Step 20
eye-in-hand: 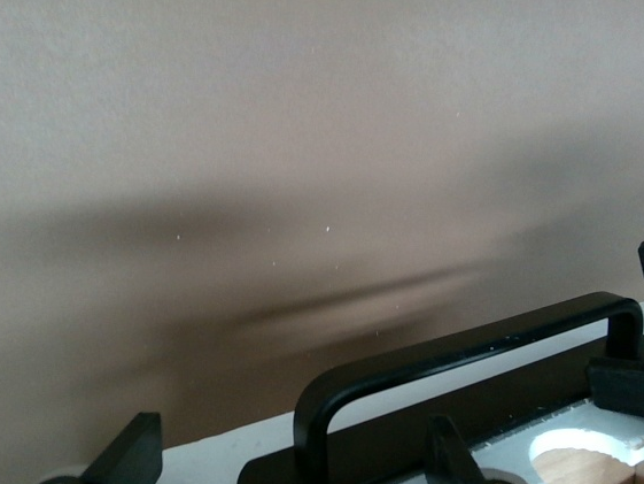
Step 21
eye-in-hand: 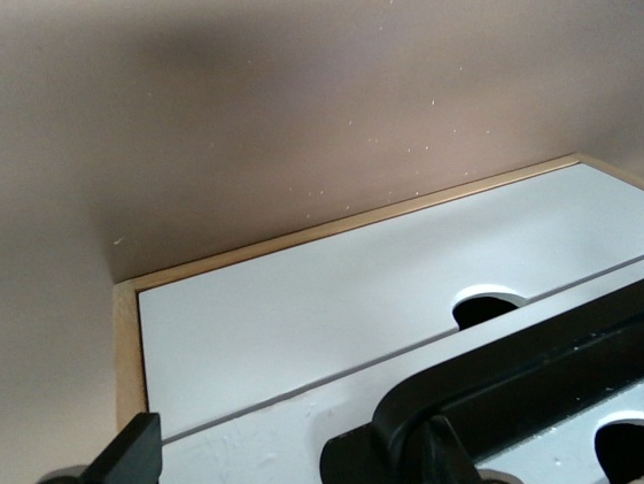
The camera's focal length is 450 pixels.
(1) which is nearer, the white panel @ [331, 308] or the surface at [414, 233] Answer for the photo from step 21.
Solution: white panel @ [331, 308]
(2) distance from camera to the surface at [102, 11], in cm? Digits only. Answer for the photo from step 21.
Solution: 18.6
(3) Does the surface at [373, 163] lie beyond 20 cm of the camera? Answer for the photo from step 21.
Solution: yes
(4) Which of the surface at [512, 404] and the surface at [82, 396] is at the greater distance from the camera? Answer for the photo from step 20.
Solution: surface at [82, 396]
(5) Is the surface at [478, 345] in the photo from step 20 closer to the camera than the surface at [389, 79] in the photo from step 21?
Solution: yes
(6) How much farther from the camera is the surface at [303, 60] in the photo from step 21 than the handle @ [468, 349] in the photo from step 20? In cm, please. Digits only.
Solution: 6.9
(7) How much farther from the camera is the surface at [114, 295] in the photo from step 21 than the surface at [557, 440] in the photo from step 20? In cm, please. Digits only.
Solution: 9.4
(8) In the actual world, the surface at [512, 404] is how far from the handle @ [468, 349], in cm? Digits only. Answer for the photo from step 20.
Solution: 3.3
